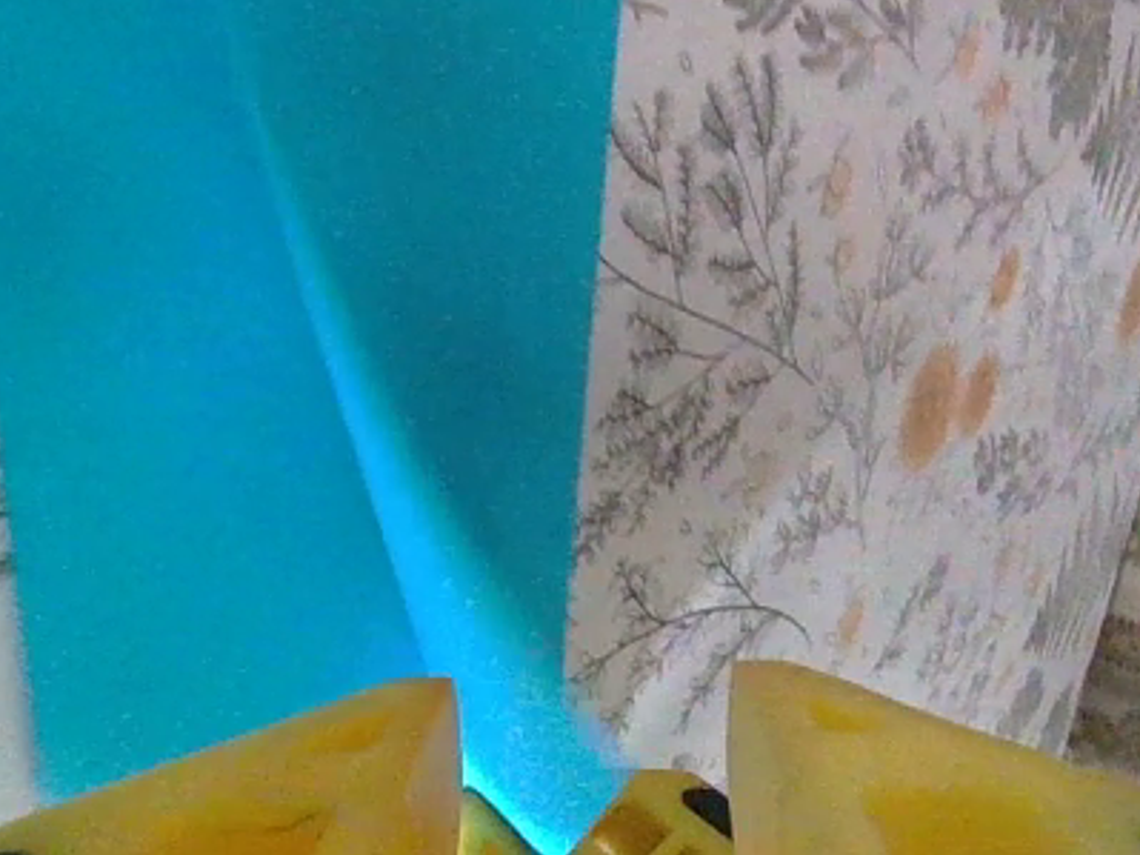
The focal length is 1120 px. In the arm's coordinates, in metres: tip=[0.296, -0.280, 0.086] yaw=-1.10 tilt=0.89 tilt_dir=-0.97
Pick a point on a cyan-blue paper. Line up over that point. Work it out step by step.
Cyan-blue paper: pixel (290, 190)
Spot straight below the gripper: (154, 479)
Gap right in the picture ≈ 0.024 m
Gap up in the picture ≈ 0.032 m
Picture right, in the arm's axes = (cos(yaw), sin(yaw)) = (cos(-1.10), sin(-1.10)) = (0.454, -0.891)
Picture up, in the arm's axes = (-sin(yaw), cos(yaw)) = (0.891, 0.454)
Move = gap right · picture right + gap up · picture up = 0.024 · (0.454, -0.891) + 0.032 · (0.891, 0.454) = (0.039, -0.007) m
New position = tip + move = (0.296, -0.280) + (0.039, -0.007) = (0.335, -0.287) m
Length of the move = √(0.039² + (-0.007)²) = 0.040 m
Lined up to begin with (within 0.02 m)? 0.040 ≥ 0.02, so no
